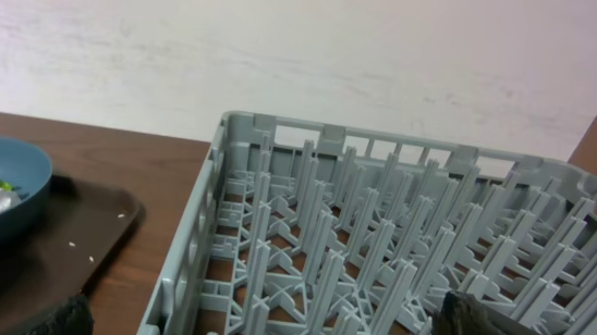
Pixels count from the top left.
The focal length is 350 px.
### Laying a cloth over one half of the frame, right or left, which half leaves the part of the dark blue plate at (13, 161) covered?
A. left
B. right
A

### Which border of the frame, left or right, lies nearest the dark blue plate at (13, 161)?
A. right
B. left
B

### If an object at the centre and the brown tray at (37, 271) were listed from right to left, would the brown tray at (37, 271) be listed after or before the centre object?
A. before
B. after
B

